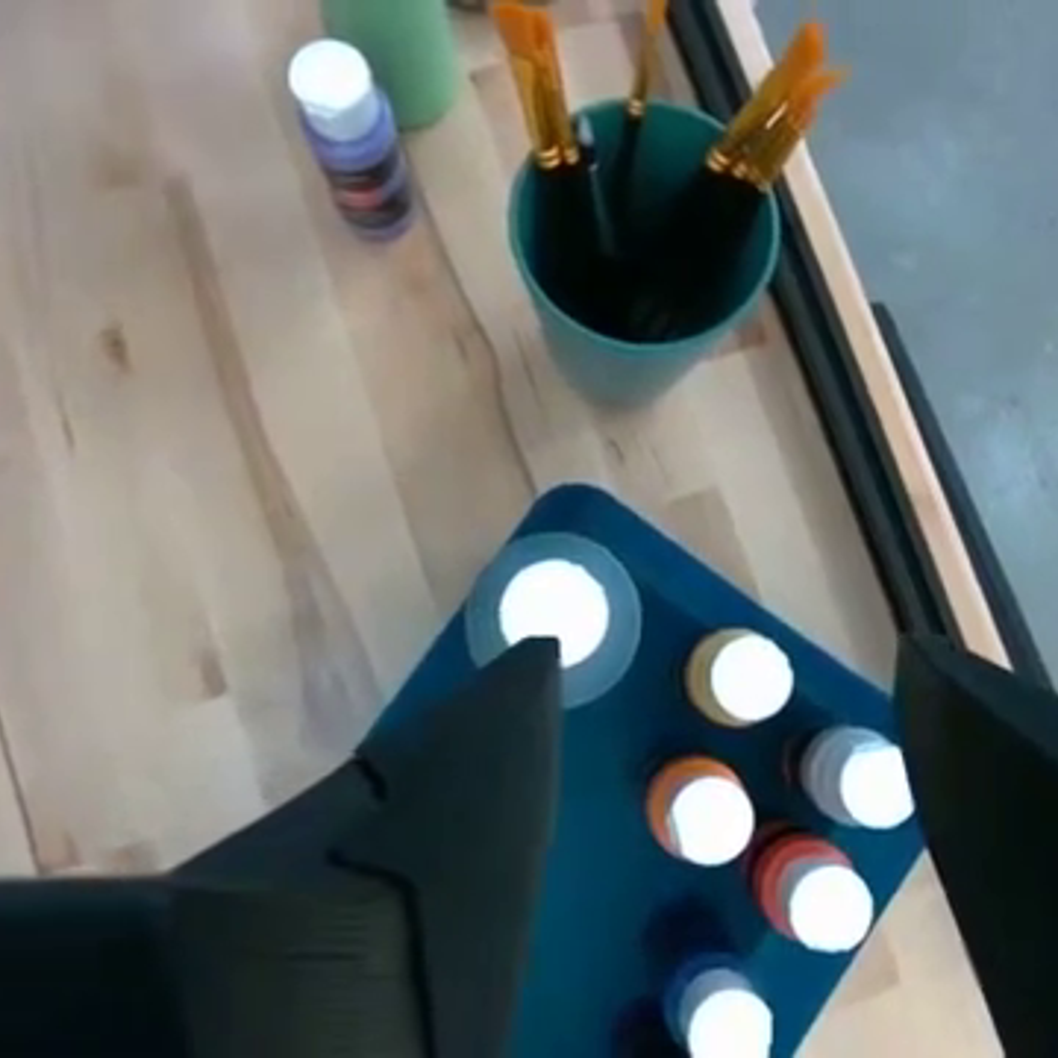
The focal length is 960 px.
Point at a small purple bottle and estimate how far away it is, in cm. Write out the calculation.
Position in the image: (348, 119)
Opposite edges: (314, 156), (393, 123)
Size in the image = √((393 − 314)² + (156 − 123)²) = 86 px
Physical size ≈ 3.1 cm
Depth = focal length × physical size / size in the image = 960 × 3.1 / 86 = 34.6 cm
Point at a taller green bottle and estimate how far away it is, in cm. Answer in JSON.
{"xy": [424, 63], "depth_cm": 39.0}
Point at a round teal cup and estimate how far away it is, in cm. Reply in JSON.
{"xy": [653, 365], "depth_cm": 32.4}
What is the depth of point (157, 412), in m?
0.400
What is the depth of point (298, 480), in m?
0.402
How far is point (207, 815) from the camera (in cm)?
37.9
